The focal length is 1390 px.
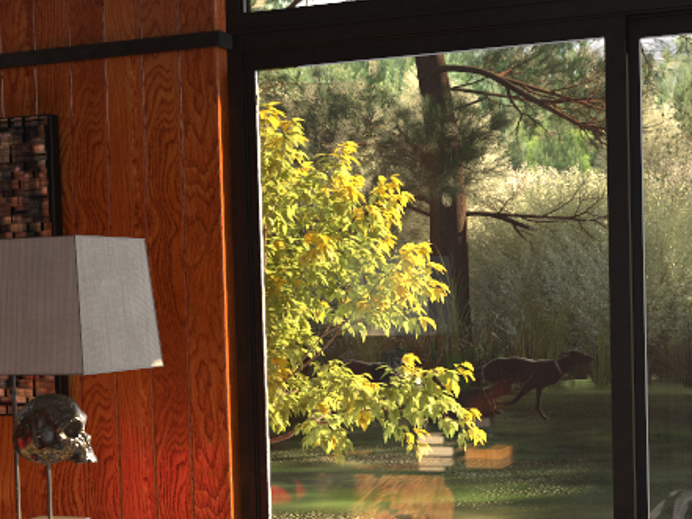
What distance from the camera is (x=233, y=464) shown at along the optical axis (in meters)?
3.88

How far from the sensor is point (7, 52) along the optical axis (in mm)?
4151

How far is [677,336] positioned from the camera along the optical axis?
139 inches

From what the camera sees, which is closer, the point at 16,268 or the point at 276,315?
the point at 16,268

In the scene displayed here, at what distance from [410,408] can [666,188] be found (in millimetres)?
887

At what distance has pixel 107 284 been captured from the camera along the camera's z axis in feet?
9.30

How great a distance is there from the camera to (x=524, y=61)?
365 centimetres

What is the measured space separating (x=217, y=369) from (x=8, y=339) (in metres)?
1.15

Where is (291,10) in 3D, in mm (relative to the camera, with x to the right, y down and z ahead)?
(-151, -682, 3883)

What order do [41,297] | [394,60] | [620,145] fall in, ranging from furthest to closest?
[394,60], [620,145], [41,297]

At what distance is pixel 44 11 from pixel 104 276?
1.53 metres

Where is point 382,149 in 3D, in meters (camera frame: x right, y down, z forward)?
(0.10, -0.30, 3.79)

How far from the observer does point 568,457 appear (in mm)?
3589

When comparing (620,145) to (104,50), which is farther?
(104,50)

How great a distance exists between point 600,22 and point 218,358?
4.47 feet

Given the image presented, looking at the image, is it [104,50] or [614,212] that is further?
[104,50]

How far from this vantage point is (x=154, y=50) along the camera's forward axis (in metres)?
3.94

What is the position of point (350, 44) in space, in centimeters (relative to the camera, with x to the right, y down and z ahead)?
(1, -58, 383)

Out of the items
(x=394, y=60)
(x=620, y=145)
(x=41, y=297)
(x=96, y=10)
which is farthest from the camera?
(x=96, y=10)

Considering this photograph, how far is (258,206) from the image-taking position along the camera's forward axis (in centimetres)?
393

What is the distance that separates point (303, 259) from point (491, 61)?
743mm

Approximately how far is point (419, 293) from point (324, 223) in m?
0.34

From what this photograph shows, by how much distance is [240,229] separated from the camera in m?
3.93
